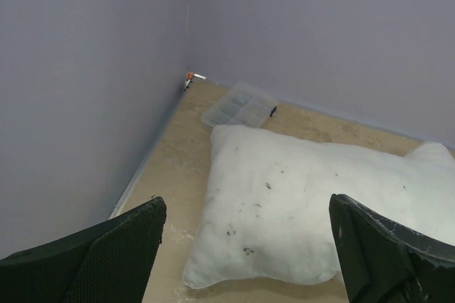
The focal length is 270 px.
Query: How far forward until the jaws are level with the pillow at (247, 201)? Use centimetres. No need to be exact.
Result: 16
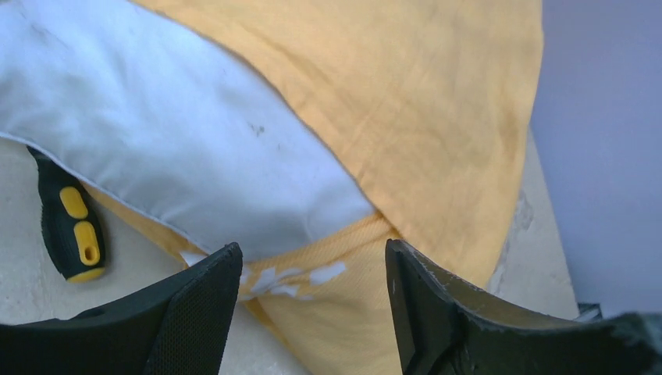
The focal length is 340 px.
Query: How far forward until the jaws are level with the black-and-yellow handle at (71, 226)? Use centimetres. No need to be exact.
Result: 4
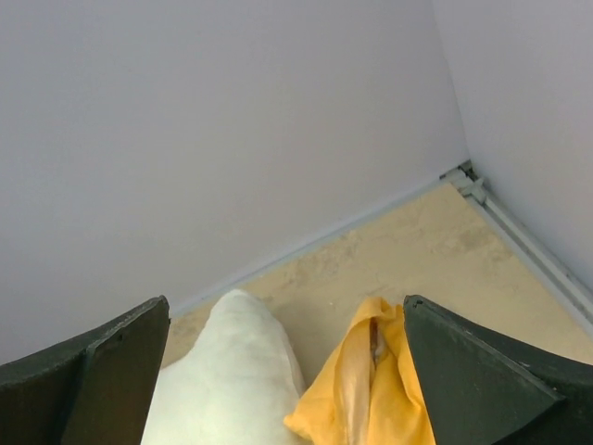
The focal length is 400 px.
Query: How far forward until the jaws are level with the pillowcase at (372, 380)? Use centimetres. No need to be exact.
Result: 10
